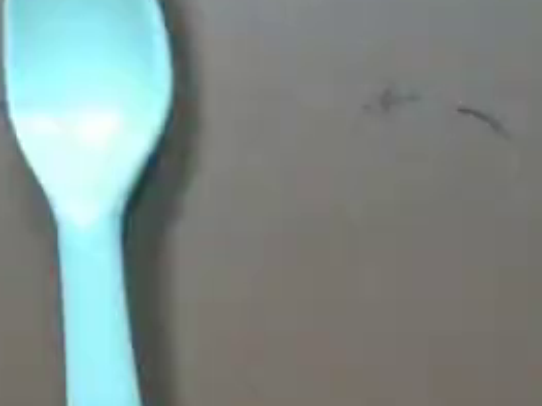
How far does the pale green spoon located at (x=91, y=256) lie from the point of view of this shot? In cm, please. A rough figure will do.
~14 cm

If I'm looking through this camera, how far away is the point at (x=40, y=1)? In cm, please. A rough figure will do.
~14 cm

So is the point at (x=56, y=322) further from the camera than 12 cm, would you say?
yes

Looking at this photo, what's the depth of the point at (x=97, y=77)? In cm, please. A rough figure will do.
~14 cm

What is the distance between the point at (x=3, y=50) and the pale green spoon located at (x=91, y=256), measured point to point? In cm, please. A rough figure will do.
~5 cm

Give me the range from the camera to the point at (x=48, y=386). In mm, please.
~160 mm

